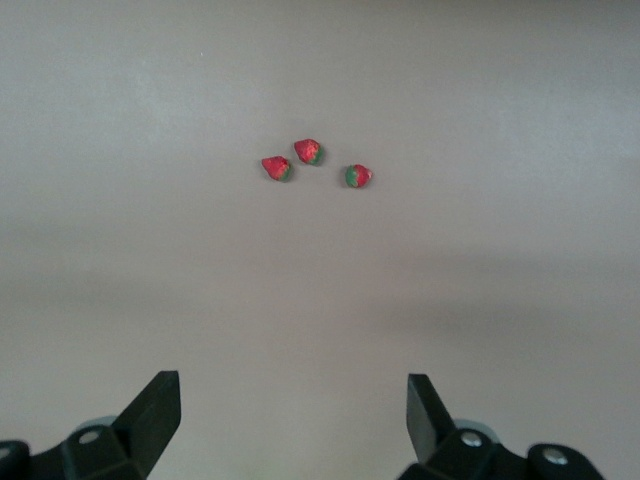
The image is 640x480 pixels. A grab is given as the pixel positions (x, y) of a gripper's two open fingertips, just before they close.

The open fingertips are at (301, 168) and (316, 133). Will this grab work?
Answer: Yes

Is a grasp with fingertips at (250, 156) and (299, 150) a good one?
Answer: No

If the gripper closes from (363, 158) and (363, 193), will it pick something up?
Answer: Yes

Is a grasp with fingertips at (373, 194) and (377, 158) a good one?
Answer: No

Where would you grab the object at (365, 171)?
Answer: [[349, 193], [366, 159]]

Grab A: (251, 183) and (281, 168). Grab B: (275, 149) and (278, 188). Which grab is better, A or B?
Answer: B

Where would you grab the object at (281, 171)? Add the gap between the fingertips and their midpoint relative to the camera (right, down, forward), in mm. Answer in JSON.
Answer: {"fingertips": [[273, 149], [280, 188]], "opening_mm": 54, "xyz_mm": [-62, -98, 528]}

